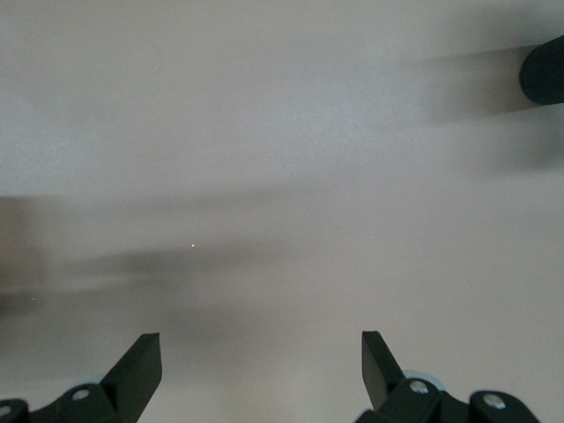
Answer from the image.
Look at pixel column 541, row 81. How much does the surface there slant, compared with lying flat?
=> About 88°
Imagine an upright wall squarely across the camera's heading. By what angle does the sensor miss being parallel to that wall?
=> About 80°
